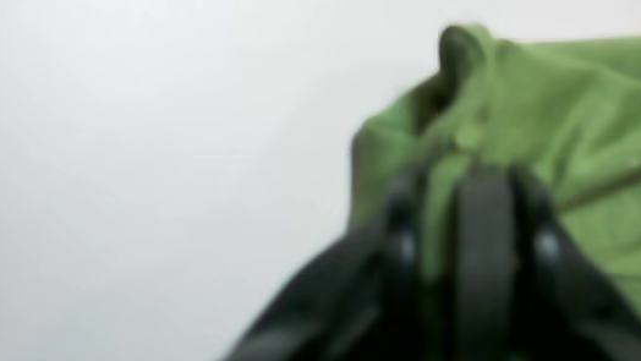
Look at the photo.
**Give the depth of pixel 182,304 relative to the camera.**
11.6cm.

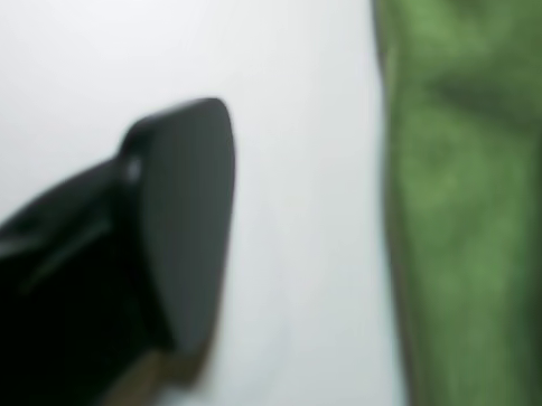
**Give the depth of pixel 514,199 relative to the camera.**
10.5cm.

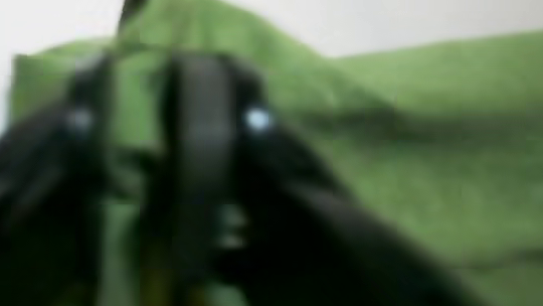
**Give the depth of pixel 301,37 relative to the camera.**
19.7cm.

